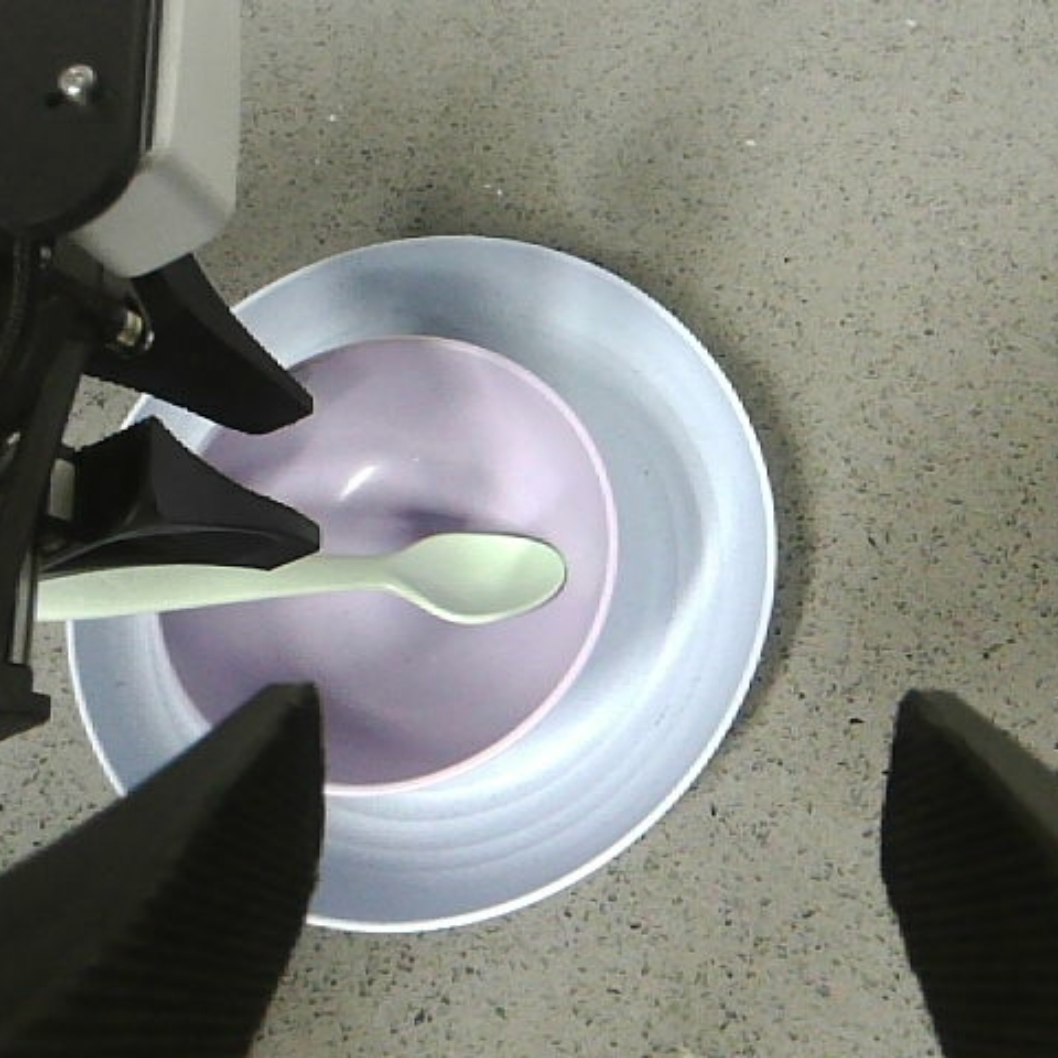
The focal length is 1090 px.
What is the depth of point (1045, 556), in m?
0.336
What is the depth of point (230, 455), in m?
0.327
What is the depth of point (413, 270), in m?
0.376
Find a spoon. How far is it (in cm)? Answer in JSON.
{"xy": [472, 578], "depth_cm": 33.3}
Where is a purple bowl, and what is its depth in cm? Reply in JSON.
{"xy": [433, 435], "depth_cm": 35.2}
